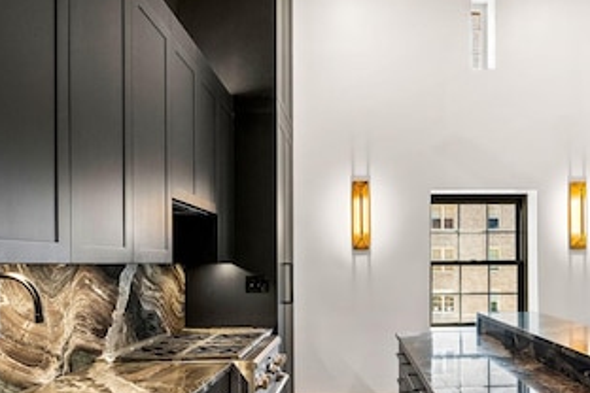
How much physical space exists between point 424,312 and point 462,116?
6.04 feet

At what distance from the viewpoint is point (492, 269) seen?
5505mm

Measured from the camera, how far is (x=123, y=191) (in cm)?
236

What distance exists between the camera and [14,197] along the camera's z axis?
1612mm

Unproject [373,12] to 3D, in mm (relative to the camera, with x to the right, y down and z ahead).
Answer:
(743, -1651, 5484)

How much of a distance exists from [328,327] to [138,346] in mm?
2214

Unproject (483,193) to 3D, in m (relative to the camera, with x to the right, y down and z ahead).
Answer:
(1.78, -0.02, 5.38)

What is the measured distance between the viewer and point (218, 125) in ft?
13.0

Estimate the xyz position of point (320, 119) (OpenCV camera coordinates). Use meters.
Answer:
(0.26, -0.67, 5.41)

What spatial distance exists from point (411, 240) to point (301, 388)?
1.67 m

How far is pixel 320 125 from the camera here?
5406 millimetres

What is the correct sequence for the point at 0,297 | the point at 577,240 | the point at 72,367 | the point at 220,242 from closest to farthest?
the point at 0,297 < the point at 72,367 < the point at 220,242 < the point at 577,240

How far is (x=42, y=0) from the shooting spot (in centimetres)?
183

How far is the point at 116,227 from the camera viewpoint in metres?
2.28

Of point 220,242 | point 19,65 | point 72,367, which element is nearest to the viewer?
point 19,65

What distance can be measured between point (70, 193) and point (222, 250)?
210 centimetres

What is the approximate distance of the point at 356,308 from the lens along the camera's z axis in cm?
523

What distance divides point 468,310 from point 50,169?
4566mm

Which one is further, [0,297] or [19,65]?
[0,297]

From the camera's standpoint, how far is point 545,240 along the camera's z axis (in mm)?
5184

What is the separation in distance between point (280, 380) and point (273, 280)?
2.73ft

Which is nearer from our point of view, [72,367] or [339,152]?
[72,367]
